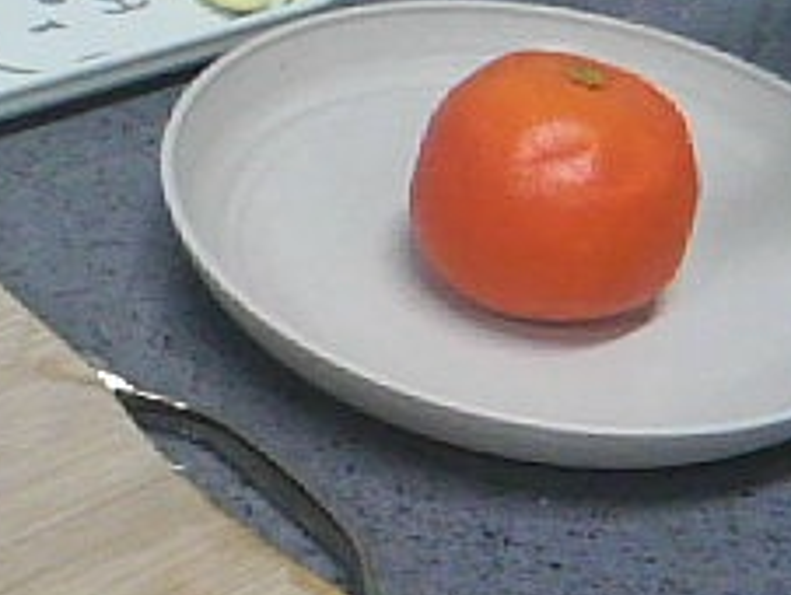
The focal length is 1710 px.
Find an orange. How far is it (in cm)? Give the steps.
Location: (551, 197)
Opposite edges: (417, 154), (692, 223)
Apparent span = √((692 − 417)² + (223 − 154)²) = 284 px
Physical span ≈ 6.9 cm
Depth = focal length × physical span / apparent span = 1710 × 6.9 / 284 = 41.5 cm
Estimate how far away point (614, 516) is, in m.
0.389
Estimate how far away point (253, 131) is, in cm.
47.2
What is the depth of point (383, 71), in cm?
50.1
